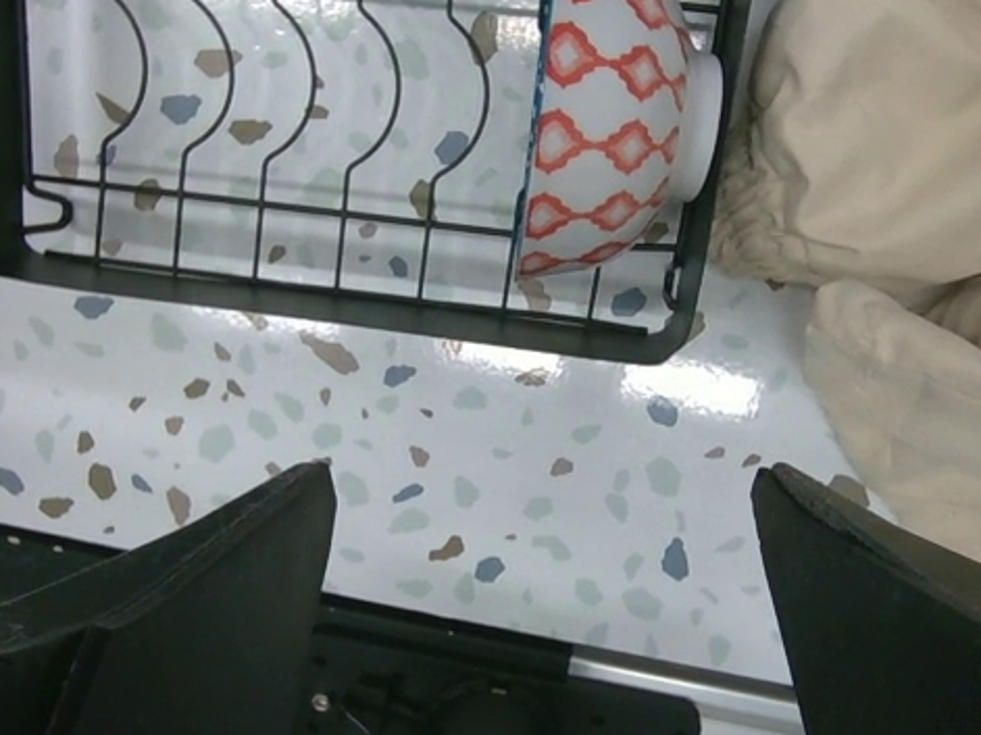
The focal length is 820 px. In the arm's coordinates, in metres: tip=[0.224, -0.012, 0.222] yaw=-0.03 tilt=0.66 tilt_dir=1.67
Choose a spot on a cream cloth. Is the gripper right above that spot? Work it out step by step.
Cream cloth: at (948, 180)
Where the gripper would land: (592, 314)
Error right in the picture ≈ 0.120 m
Error up in the picture ≈ 0.056 m
Picture right, in the arm's axes = (cos(yaw), sin(yaw)) = (cos(-0.03), sin(-0.03)) = (1.000, -0.030)
Picture up, in the arm's axes = (-sin(yaw), cos(yaw)) = (0.030, 1.000)
Move = error right · picture right + error up · picture up = 0.120 · (1.000, -0.030) + 0.056 · (0.030, 1.000) = (0.122, 0.052) m
Target = tip + move = (0.224, -0.012) + (0.122, 0.052) = (0.346, 0.040) m
Distance to move = √(0.122² + 0.052²) = 0.133 m
Lined up (within 0.02 m)? 0.133 ≥ 0.02, so no
